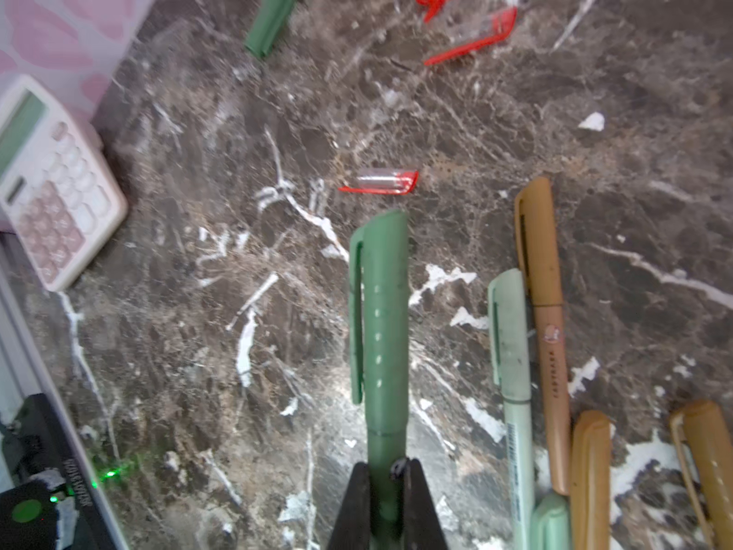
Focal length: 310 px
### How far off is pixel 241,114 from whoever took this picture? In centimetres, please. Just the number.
24.1

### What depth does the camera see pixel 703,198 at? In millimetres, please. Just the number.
130

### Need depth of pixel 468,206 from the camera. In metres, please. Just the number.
0.169

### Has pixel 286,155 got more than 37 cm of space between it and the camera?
no

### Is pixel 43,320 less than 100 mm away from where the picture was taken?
no

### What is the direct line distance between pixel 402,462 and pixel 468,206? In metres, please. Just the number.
0.129

